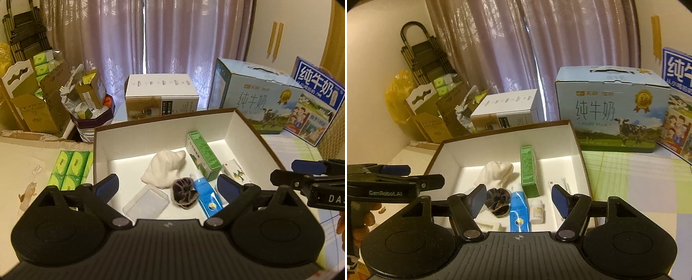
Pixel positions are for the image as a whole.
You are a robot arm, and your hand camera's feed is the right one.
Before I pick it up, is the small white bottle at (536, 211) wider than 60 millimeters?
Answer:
no
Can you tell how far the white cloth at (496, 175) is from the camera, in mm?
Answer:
about 372 millimeters
